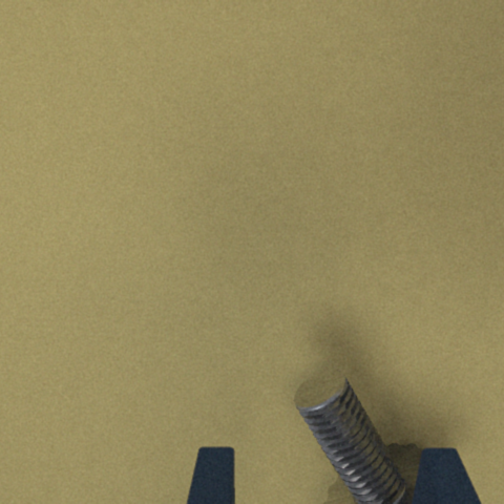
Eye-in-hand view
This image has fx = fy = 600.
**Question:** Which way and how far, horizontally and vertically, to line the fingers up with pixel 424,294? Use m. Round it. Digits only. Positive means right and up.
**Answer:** 0.03, 0.01

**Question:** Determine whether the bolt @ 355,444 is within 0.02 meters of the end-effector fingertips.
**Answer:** No

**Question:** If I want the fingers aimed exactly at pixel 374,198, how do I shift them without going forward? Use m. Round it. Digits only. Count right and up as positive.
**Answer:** 0.02, 0.04

